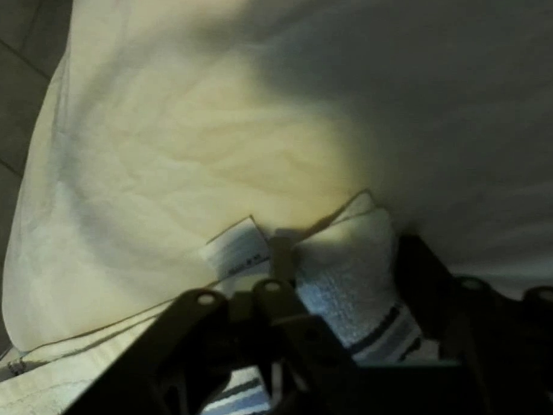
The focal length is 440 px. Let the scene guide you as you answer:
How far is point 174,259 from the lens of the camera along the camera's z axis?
19.5cm

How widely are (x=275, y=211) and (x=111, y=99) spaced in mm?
87

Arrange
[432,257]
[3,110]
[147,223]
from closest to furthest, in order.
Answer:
[432,257], [147,223], [3,110]

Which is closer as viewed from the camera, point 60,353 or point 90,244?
point 90,244

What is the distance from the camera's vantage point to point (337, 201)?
17.0cm

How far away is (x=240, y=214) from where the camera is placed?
18.1cm

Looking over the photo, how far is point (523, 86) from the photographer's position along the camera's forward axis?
5.84 inches

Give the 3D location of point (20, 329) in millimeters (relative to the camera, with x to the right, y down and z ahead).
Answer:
(-164, 78, 279)

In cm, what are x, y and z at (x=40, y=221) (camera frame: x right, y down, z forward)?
(-12.2, 0.7, 22.6)

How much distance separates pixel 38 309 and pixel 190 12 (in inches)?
7.22

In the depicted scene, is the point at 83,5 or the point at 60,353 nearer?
the point at 83,5

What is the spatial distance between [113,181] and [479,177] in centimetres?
15.0

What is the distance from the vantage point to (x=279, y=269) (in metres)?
0.14

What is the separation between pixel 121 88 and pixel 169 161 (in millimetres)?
38

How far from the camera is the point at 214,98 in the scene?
17.4cm

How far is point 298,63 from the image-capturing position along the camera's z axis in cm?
16.4

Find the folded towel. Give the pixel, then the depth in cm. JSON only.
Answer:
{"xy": [345, 283], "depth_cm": 16.7}

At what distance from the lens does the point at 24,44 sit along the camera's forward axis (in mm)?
1216
